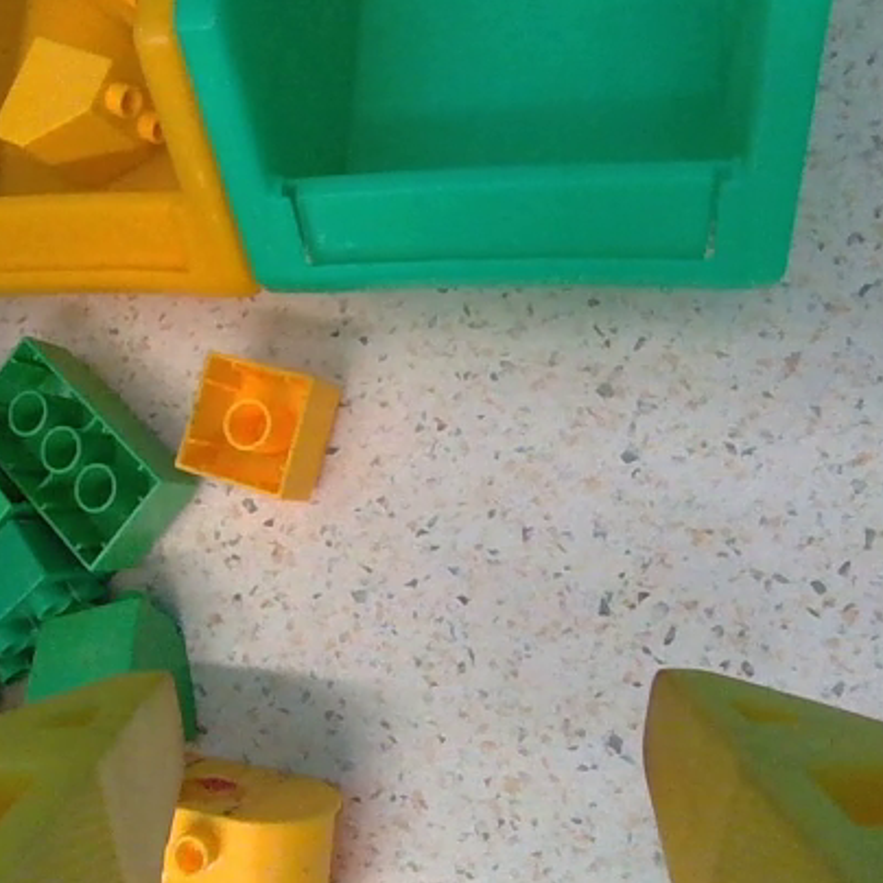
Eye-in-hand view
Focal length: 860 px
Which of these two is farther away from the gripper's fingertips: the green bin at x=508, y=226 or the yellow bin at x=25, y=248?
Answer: The yellow bin
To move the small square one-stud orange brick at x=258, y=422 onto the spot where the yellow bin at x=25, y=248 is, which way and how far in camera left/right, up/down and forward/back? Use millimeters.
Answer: 63 mm to the left / 46 mm up / 6 mm forward
